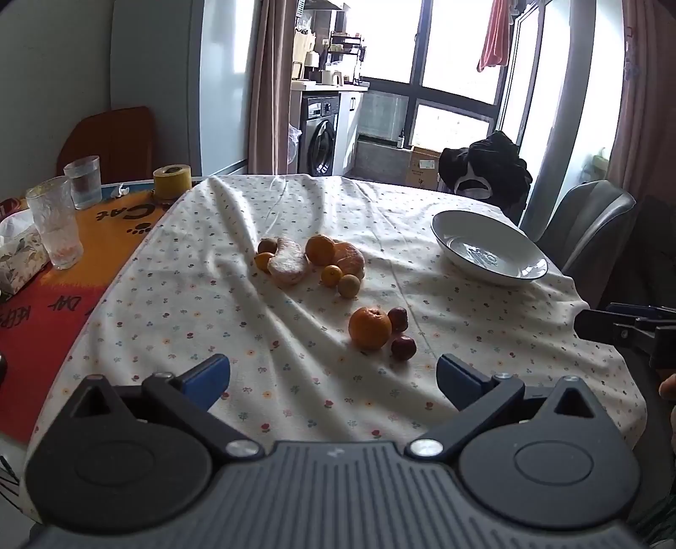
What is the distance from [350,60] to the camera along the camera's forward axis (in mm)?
2365

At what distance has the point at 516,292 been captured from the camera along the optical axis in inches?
15.92

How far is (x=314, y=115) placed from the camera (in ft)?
5.644

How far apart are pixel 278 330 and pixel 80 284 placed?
0.960ft

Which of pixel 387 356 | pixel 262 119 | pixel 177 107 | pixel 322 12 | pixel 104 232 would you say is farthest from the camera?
pixel 322 12

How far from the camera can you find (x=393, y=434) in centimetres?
23.1

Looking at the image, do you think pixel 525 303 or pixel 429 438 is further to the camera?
pixel 525 303

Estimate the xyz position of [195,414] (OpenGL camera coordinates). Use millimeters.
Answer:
(-36, -34, -70)

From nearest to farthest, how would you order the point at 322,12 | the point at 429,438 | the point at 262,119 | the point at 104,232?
the point at 429,438 → the point at 104,232 → the point at 262,119 → the point at 322,12

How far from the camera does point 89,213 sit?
0.479m

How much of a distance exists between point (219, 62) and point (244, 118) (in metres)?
0.308

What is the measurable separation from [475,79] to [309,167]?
1.826m

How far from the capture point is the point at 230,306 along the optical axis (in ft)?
1.077

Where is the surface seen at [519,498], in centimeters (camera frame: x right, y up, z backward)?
(3.3, -3.9, -3.9)

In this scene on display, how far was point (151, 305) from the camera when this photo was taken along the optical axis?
0.309m

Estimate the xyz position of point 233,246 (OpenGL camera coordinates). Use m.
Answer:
(-0.140, 0.049, -0.418)

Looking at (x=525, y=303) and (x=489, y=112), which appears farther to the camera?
(x=489, y=112)

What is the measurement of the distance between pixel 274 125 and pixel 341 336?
1.258 m

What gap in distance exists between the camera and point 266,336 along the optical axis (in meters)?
0.297

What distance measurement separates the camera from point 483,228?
51.8 cm

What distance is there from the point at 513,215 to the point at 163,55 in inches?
64.38

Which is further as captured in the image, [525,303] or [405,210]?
[405,210]

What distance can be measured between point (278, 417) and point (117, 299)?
23.9cm
